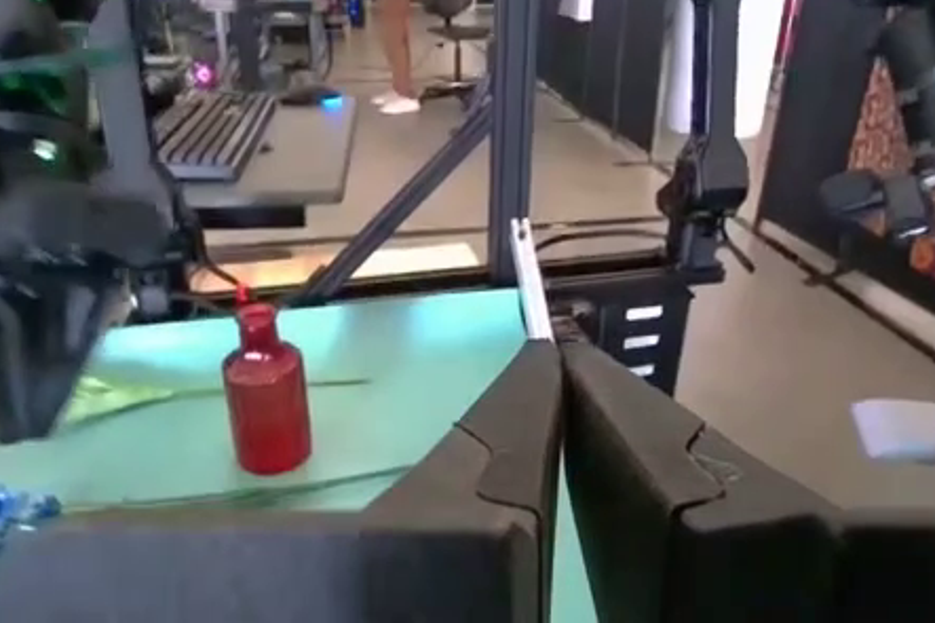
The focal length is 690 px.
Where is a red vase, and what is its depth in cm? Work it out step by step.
Pixel: (269, 389)
Endpoints: (257, 304), (274, 474)
Size in pixels = sqrt((274 - 257)^2 + (474 - 304)^2) = 171 px
True size: about 13.1 cm
Depth = focal length * true size / size in pixels = 690 * 13.1 / 171 = 52.9 cm
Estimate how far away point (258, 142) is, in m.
1.091
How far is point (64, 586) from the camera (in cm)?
3.5
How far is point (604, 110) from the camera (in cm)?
443.3
